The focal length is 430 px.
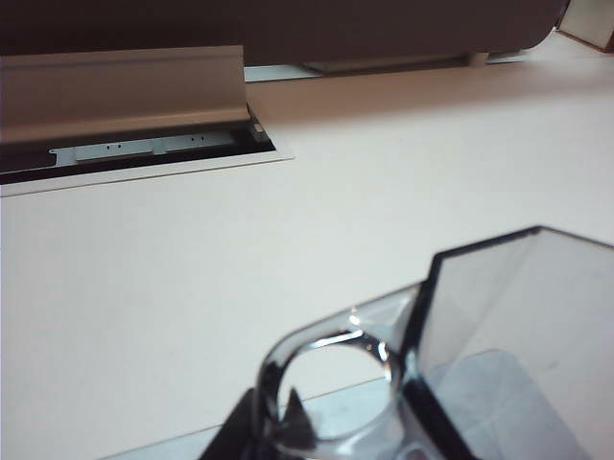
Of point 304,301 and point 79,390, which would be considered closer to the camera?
point 79,390

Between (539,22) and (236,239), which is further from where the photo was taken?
(539,22)

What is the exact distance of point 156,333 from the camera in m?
0.22

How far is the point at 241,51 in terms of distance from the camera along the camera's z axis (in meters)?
0.40

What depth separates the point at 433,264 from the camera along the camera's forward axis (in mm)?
278

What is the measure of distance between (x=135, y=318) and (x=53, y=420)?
2.29 inches

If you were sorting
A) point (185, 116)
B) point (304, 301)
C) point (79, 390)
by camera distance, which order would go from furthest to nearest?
point (185, 116), point (304, 301), point (79, 390)

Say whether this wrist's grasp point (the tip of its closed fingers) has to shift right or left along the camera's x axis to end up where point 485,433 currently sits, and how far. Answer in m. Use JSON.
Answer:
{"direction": "right", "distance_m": 0.076}

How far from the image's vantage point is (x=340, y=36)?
465 millimetres

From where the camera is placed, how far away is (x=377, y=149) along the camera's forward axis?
386mm

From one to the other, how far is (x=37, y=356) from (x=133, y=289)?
5.4 cm

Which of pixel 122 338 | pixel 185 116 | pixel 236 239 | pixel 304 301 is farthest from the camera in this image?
pixel 185 116

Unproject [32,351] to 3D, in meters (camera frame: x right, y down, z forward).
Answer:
(-0.136, 0.058, 0.210)

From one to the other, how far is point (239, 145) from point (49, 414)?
0.803ft

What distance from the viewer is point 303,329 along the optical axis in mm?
227

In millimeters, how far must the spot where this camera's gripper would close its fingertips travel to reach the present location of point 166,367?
133

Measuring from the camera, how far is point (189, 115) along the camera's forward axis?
16.15 inches

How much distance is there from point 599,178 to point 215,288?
33.7cm

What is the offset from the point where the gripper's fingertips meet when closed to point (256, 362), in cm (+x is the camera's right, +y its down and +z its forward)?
(-2.0, 2.7, 12.0)

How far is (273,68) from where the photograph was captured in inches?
19.90

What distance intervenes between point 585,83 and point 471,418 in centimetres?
53.8

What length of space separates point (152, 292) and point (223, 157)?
0.15 metres

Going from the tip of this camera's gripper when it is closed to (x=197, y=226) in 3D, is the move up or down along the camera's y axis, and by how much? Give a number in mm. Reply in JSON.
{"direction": "up", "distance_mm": 41}

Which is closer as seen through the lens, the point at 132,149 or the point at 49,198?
the point at 49,198

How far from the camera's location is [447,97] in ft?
1.59

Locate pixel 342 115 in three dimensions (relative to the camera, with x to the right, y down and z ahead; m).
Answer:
(0.027, -0.115, 0.431)

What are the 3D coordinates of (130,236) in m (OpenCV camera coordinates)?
(-0.116, 0.003, 0.276)
